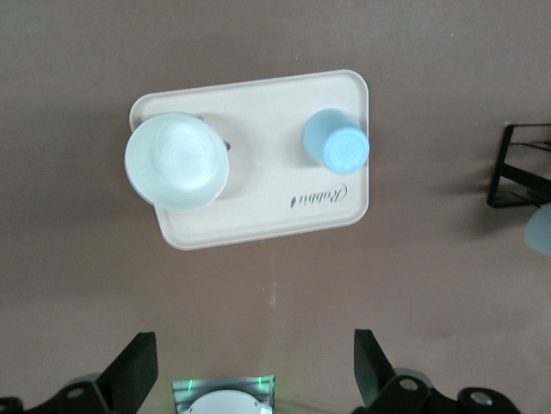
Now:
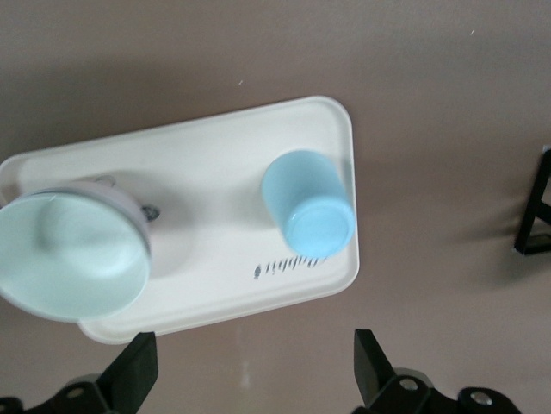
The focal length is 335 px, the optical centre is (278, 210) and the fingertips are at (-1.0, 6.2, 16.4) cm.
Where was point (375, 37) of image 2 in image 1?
[387, 34]
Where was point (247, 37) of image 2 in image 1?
[304, 28]
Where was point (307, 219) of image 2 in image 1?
[337, 143]
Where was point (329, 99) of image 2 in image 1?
[354, 72]
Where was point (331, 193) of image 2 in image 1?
[354, 126]
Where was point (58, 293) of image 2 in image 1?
[160, 192]
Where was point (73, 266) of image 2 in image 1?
[169, 179]
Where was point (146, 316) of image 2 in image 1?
[208, 230]
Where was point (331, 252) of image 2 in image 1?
[352, 169]
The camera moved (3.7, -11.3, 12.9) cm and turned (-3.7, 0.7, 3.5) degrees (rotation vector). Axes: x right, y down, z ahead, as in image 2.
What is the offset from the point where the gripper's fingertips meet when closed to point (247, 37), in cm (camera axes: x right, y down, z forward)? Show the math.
In image 1: (304, 28)
Lens distortion: small
Without the rotation = (304, 28) rotated by (3.7, -0.7, -3.5) degrees = (289, -2)
Parallax in x = 289 − 247 = 42 px
Pixels from centre = 289 − 278 = 11 px
Depth = (focal length × move right − pixels from centre × move ahead) ÷ parallax = (335 × 3.7 − 11 × 12.9) ÷ 42 = (1239.5 − 141.9) ÷ 42 = 1097.6 ÷ 42 = 26.1 cm
Right of the camera ≈ -2.4 cm
Down from the camera ≈ -13.6 cm
From the fingertips = (right, down, depth) − fingertips = (-2.4, -13.6, 26.1) − (-1.0, 6.2, 16.4) = (-1.4, -19.8, 9.7) cm
Between the fingers? no
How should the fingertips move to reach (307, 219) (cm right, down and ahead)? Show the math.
In image 1: (337, 143)
Lens distortion: small
Without the rotation = (337, 143) rotated by (3.7, -0.7, -3.5) degrees = (329, 117)
Parallax in y = 117 − 219 = -102 px
Pixels from centre = 117 − 210 = -93 px
Depth = (focal length × move down − pixels from centre × move ahead) ÷ parallax = (335 × (-11.3) − (-93) × 12.9) ÷ (-102) = (-3785.5 − (-1199.7)) ÷ (-102) = -2585.8 ÷ (-102) = 25.4 cm
Right of the camera = (x − centre x) × depth ÷ focal length = (307 − 278) × 25.4 ÷ 335 = 2.2 cm
Down from the camera = (y − centre y) × depth ÷ focal length = (219 − 210) × 25.4 ÷ 335 = 0.7 cm
From the fingertips = (right, down, depth) − fingertips = (2.2, 0.7, 25.4) − (-1.0, 6.2, 16.4) = (3.2, -5.5, 9.0) cm
Between the fingers? no
